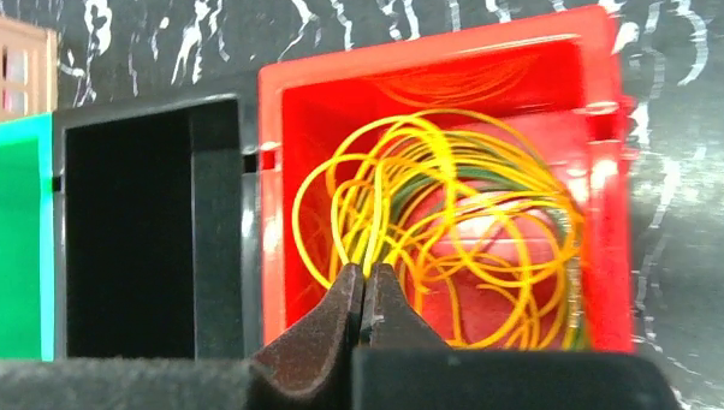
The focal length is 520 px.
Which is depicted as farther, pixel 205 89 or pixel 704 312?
pixel 205 89

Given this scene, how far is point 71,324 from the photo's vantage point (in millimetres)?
255

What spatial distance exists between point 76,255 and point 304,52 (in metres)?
0.156

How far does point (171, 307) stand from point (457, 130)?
7.61 inches

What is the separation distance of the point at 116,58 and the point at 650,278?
13.99 inches

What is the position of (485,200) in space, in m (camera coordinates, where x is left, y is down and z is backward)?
(-0.054, -0.002, -0.223)

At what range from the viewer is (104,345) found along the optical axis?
0.878 feet

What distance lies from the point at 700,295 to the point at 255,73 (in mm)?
197

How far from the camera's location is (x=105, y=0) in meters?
0.378

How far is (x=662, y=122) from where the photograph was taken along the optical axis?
0.203m

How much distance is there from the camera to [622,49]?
8.34 inches

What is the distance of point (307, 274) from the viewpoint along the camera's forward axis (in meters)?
0.209

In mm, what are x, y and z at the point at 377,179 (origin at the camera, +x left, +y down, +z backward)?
(-7, -11, -219)

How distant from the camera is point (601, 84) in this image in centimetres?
15.5

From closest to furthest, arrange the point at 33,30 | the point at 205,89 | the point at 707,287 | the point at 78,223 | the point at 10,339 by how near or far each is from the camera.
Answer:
the point at 707,287 < the point at 205,89 < the point at 78,223 < the point at 10,339 < the point at 33,30

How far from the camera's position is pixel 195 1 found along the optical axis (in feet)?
1.097

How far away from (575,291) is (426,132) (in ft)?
0.289

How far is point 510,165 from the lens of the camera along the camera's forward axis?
0.221 m

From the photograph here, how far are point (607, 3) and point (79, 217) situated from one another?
0.264 metres

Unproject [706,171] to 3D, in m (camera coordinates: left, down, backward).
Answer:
(-0.135, -0.013, -0.195)

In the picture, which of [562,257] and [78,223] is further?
[78,223]

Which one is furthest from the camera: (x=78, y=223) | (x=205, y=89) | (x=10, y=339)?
(x=10, y=339)

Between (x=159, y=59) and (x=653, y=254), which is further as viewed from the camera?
(x=159, y=59)
